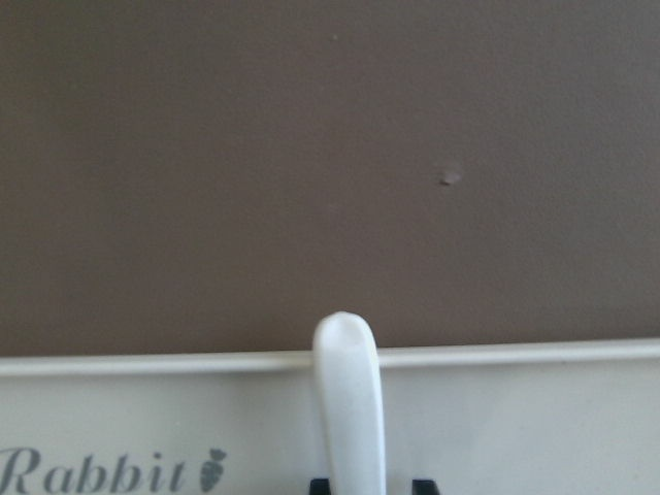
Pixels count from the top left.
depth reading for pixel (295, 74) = 5.2 inches
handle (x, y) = (348, 402)
